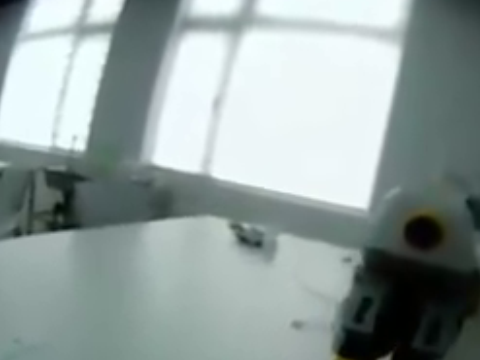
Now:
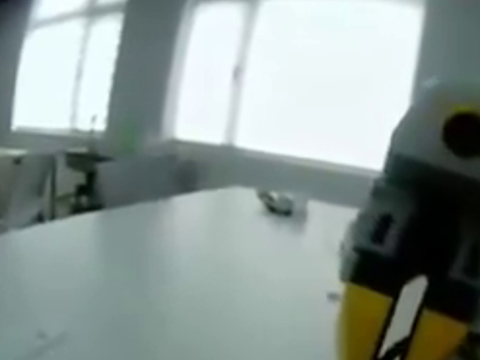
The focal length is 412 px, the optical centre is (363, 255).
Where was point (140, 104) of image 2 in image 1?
[121, 127]
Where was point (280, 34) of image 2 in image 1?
[261, 67]
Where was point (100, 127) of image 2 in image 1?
[79, 147]
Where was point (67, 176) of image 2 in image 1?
[45, 192]
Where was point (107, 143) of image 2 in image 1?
[86, 163]
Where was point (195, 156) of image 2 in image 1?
[171, 183]
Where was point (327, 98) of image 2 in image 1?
[302, 133]
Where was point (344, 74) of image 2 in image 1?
[321, 111]
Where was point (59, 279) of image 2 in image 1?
[35, 291]
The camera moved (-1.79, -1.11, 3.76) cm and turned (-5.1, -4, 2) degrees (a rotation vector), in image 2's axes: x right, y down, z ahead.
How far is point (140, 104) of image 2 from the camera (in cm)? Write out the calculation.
Match in image 1: (121, 127)
Lens distortion: too large to triangulate
Estimated depth ≈ 254.1 cm
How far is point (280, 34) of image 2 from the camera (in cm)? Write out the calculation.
Match in image 1: (261, 67)
Lens distortion: too large to triangulate
Estimated depth ≈ 230.9 cm
